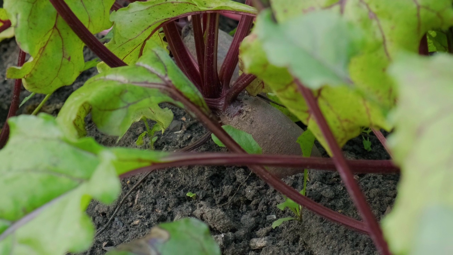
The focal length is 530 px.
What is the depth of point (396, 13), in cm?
29.2
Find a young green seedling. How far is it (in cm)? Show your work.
Position in the image: (289, 203)
Endpoints: (279, 225), (310, 131)
Size in the image = sqrt((310 - 279)^2 + (225 - 131)^2) = 99 px
Actual size: about 7.6 cm
Depth = focal length * actual size / size in the image = 530 * 7.6 / 99 = 40.7 cm
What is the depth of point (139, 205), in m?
0.482
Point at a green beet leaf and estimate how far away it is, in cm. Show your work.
Position in the image: (129, 95)
Endpoints: (57, 118), (186, 77)
Size in the image = sqrt((186 - 57)^2 + (118 - 77)^2) = 135 px
Actual size: about 8.5 cm
Depth = focal length * actual size / size in the image = 530 * 8.5 / 135 = 33.4 cm
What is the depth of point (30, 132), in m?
0.296
